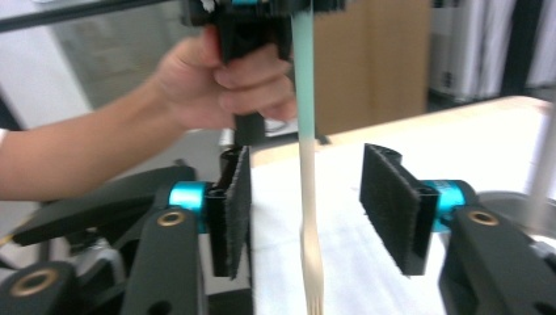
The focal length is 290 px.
Prompt: Camera distance of the surface at (281, 97), in inches? Reply in plain English.
Response: Somewhere near 8.8 inches.

Prompt: Camera distance of the surface at (481, 26), in inches? Reply in plain English.
Response: Somewhere near 46.4 inches.

Prompt: Camera distance of the surface at (257, 99), in inches? Reply in plain English.
Response: Somewhere near 8.7 inches.

Prompt: Camera distance of the surface at (255, 230), in inches? Reply in plain English.
Response: Somewhere near 14.1 inches.

Prompt: Camera distance of the surface at (247, 28), in inches? Reply in plain English.
Response: Somewhere near 8.0 inches.

Prompt: Camera distance of the surface at (24, 53), in inches? Reply in plain English.
Response: Somewhere near 80.3 inches.

Prompt: Q: distance between the surface at (24, 53) and the surface at (407, 37), in inches? Reply in plain English.
Response: Somewhere around 103.7 inches.

